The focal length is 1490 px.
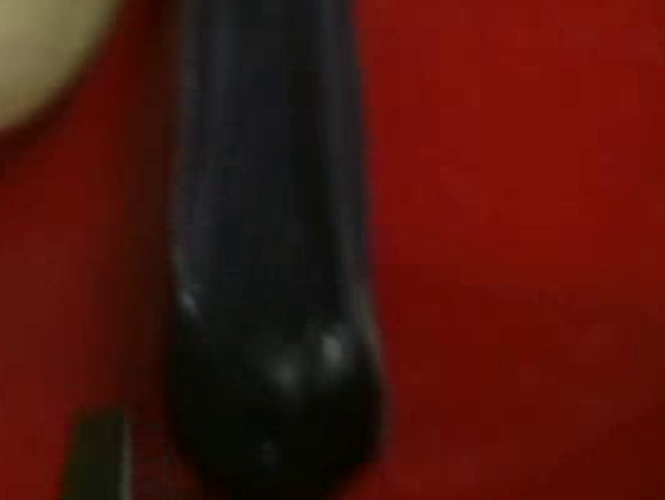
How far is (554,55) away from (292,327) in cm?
8.7

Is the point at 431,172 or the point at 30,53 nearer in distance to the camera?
the point at 30,53

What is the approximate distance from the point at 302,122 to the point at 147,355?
5.8 centimetres

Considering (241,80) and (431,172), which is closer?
(241,80)

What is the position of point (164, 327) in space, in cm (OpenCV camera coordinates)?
(-2.9, 1.4, 26.1)

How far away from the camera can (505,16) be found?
304 mm

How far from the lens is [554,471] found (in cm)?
27.2

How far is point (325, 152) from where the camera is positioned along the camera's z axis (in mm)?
263

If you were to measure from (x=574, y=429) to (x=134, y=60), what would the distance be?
0.378 feet

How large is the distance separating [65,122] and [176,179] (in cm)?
5.0

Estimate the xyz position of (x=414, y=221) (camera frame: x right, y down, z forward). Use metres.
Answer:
(0.016, -0.006, 0.293)

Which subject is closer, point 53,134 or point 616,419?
point 616,419

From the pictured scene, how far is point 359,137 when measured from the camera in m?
0.276

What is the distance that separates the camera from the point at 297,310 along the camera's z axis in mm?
253

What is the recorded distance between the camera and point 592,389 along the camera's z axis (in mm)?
280

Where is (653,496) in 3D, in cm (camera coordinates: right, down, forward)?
(5.1, 4.0, 25.0)

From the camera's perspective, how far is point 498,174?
295 millimetres

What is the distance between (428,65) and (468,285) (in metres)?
0.047

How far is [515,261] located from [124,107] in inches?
3.35

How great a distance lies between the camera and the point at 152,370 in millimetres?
287

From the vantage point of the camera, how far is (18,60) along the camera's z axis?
268 millimetres
